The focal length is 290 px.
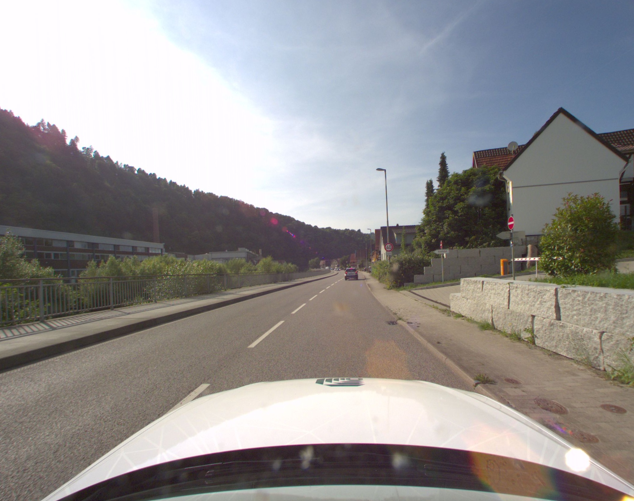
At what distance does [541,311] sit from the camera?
4502mm

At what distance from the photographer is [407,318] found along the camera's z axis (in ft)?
27.0

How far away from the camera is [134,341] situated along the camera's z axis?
662 centimetres

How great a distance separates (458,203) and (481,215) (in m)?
1.87

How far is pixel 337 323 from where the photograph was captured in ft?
26.3

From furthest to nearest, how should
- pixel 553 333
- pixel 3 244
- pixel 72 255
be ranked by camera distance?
pixel 72 255
pixel 3 244
pixel 553 333

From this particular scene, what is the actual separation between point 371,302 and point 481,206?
38.8 ft

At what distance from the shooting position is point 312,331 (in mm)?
7063

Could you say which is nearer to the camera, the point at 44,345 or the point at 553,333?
the point at 553,333

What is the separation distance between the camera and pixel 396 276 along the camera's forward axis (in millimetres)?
18594

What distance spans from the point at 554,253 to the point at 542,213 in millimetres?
13061

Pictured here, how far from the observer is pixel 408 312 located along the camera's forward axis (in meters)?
9.14

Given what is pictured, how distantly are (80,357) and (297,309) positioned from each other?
21.6 feet

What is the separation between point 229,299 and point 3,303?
7.30 m

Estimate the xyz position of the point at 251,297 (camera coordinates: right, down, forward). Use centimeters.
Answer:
(-368, 269, 1676)

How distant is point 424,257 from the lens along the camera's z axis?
18.5 metres

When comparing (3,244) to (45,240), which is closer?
(3,244)

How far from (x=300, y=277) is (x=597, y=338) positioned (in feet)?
140

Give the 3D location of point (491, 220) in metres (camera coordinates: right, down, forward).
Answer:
(11.41, -1.94, 18.19)

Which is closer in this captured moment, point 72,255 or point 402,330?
point 402,330

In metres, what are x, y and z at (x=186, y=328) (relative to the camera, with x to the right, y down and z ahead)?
(-3.49, 2.10, 7.94)

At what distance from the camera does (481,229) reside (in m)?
18.6

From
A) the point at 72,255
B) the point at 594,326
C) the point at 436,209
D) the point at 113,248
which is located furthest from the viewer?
the point at 113,248
